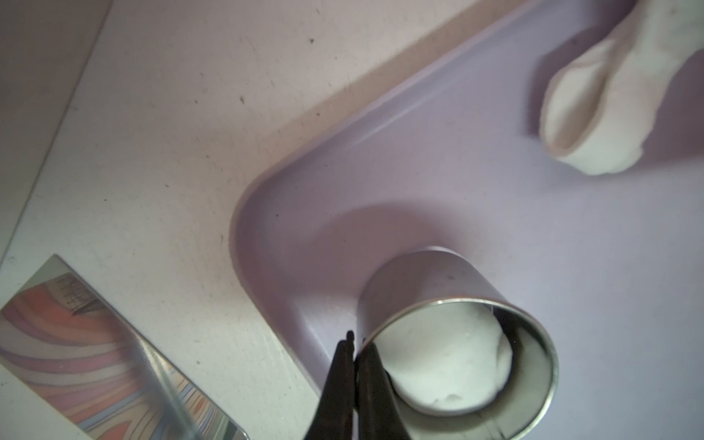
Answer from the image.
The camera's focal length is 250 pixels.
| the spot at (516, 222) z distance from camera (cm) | 10.7 |
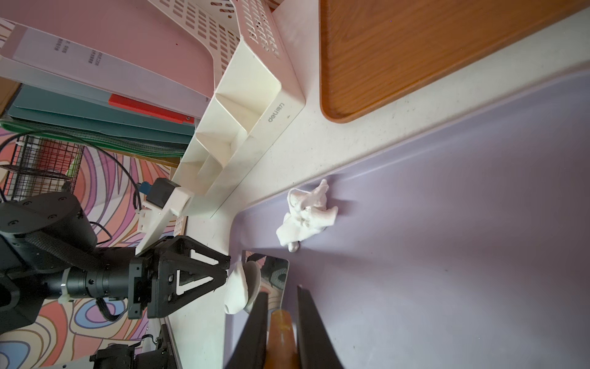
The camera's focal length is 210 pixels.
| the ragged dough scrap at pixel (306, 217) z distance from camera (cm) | 21.3 |
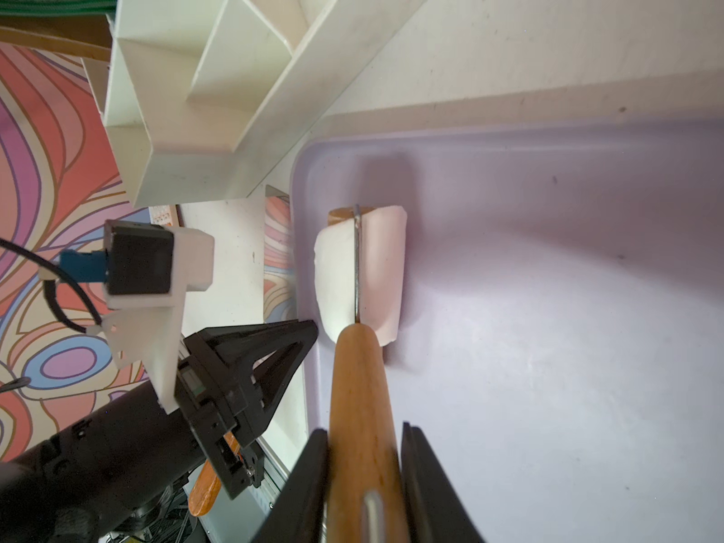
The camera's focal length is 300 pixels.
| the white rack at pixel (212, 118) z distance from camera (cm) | 19.7 |
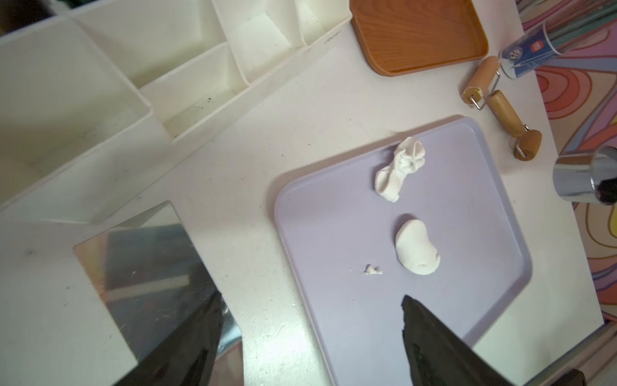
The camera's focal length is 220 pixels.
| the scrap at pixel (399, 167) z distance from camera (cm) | 27.8 |
